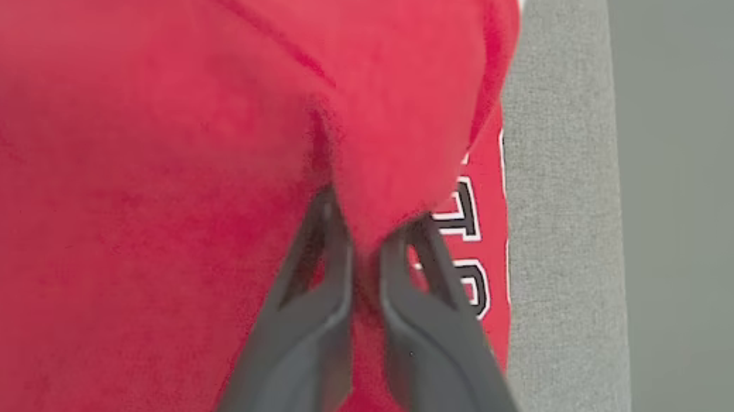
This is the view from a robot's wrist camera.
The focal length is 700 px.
What's the front-to-back distance from pixel (565, 38) to pixel (698, 30), relative to the camera? Use inches. Number only.
=> 17.3
Is pixel (587, 215) nearer the camera than pixel (657, 284) is?
=> yes
How far off is pixel (587, 215) from pixel (698, 30)? Use inches. Number only.
=> 22.2
how far between pixel (657, 284) and pixel (565, 38)
Use inches. Number only.
=> 19.4
